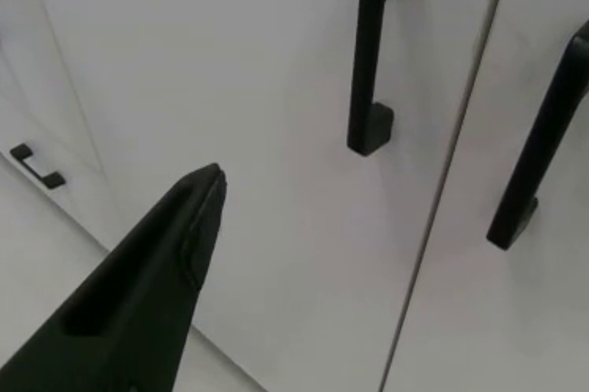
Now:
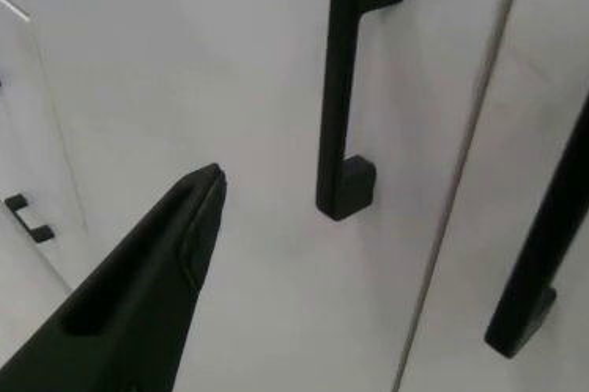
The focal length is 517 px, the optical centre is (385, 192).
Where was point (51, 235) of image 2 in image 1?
[62, 181]
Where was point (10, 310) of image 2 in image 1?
[27, 255]
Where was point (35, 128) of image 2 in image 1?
[42, 81]
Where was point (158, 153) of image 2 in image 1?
[183, 103]
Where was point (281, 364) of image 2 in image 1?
[309, 278]
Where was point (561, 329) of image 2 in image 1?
[542, 228]
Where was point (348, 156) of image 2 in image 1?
[373, 104]
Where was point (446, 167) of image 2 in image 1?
[452, 111]
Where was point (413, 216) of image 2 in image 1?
[425, 149]
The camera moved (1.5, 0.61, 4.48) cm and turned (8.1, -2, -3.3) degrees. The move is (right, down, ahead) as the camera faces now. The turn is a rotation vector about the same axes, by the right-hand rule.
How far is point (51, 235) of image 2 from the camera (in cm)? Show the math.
Same point in image 1: (62, 181)
Lens distortion: small
Without the rotation = (62, 181) rotated by (-8.1, 2, 3.3) degrees = (84, 236)
Parallax in x = 84 - 51 = 33 px
Pixels from centre = 84 - 385 = -301 px
Depth = (focal length × move right - pixels from centre × move ahead) / parallax = (517 × 1.5 - (-301) × 4.48) / 33 = (775.5 - (-1348.48)) / 33 = 2123.98 / 33 = 64.4 cm
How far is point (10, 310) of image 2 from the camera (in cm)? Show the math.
Same point in image 1: (27, 255)
Lens distortion: small
Without the rotation = (27, 255) rotated by (-8.1, 2, 3.3) degrees = (40, 308)
Parallax in x = 40 - 10 = 30 px
Pixels from centre = 40 - 385 = -345 px
Depth = (focal length × move right - pixels from centre × move ahead) / parallax = (517 × 1.5 - (-345) × 4.48) / 30 = (775.5 - (-1545.6)) / 30 = 2321.1 / 30 = 77.4 cm
